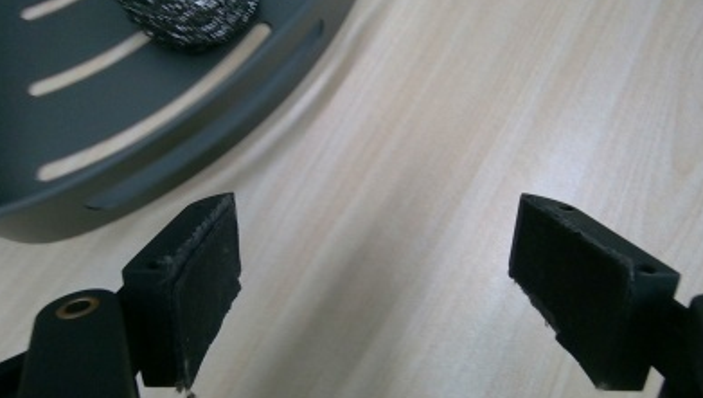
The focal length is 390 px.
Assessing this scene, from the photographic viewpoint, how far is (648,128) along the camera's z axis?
18.1 centimetres

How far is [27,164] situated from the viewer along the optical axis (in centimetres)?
15.9

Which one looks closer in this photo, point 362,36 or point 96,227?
point 96,227

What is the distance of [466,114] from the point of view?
6.95 inches

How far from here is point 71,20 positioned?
0.177 meters

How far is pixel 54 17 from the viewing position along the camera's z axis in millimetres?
177

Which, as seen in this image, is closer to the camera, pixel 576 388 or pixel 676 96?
pixel 576 388

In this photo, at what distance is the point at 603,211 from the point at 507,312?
62mm

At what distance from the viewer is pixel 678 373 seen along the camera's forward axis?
64 millimetres

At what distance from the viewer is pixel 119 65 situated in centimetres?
17.2

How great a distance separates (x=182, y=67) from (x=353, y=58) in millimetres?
78

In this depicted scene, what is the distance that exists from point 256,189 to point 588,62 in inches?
6.60

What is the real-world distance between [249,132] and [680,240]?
18.9 cm

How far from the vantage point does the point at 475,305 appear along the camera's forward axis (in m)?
0.156

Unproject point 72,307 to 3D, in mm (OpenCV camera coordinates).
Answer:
(-46, 18, 63)

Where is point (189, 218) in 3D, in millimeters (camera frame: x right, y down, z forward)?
(-35, 4, 83)
